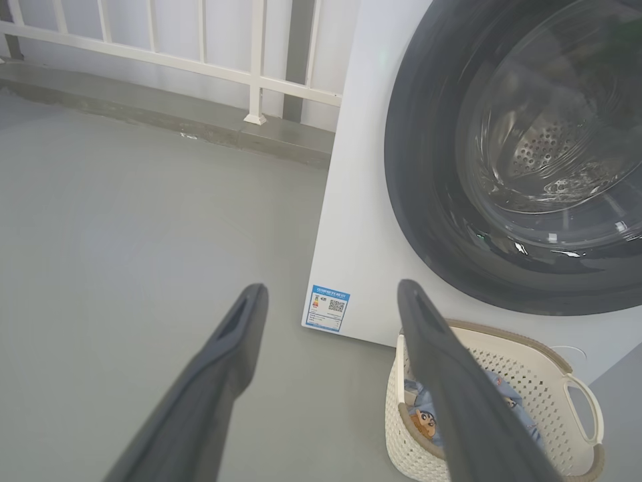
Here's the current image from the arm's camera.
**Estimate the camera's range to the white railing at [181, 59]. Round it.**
115 centimetres.

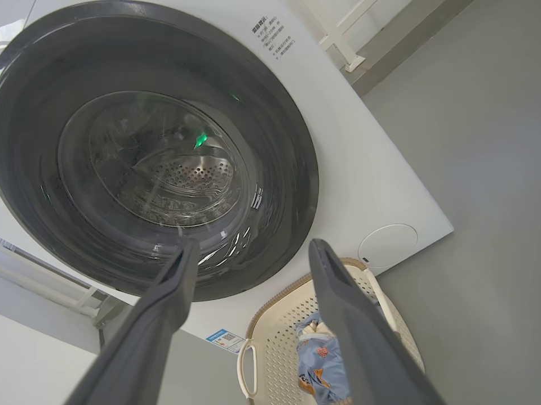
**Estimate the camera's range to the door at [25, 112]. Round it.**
31 centimetres.

